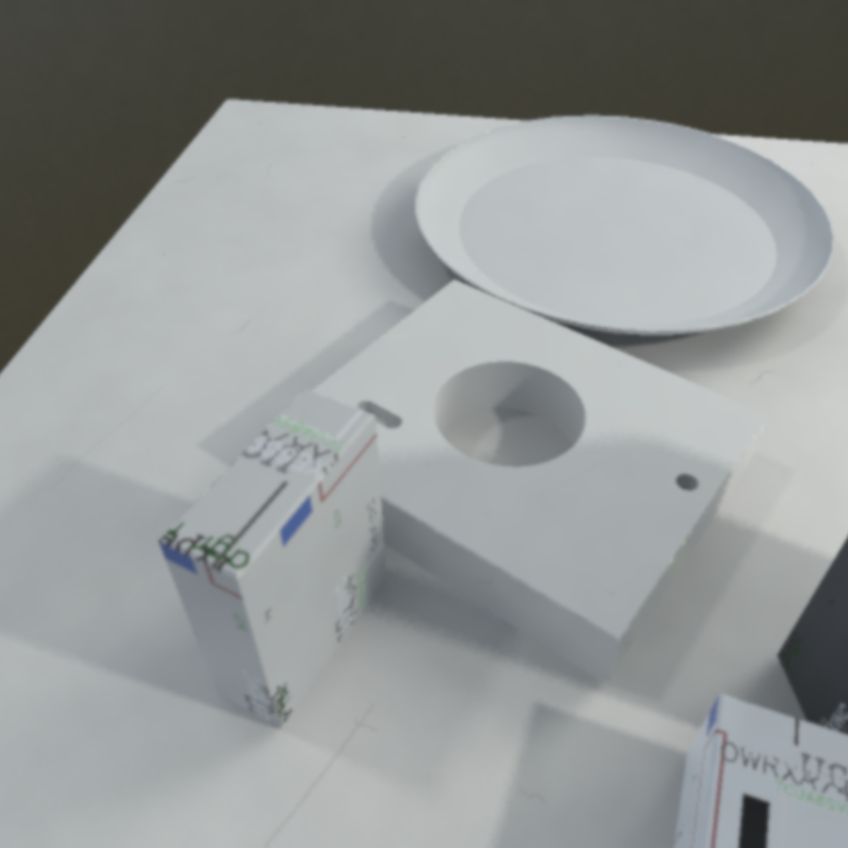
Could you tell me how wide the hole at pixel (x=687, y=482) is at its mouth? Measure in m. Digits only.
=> 0.007
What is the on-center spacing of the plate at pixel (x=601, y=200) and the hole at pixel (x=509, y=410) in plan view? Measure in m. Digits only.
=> 0.158
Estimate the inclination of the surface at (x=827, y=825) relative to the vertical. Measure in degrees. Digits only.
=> 90
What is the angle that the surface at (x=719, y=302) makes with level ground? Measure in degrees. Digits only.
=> 2
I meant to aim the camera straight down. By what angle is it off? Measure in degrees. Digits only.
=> 45
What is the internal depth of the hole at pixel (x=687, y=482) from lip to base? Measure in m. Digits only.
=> 0.006
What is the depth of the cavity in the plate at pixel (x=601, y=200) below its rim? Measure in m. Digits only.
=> 0.014
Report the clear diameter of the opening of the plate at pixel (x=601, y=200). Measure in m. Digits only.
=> 0.189
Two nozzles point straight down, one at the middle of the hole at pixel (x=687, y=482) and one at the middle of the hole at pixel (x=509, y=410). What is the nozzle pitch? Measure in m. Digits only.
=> 0.062
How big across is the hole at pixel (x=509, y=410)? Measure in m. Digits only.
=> 0.051
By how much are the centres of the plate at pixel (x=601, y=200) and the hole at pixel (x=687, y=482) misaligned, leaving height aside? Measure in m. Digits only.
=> 0.177
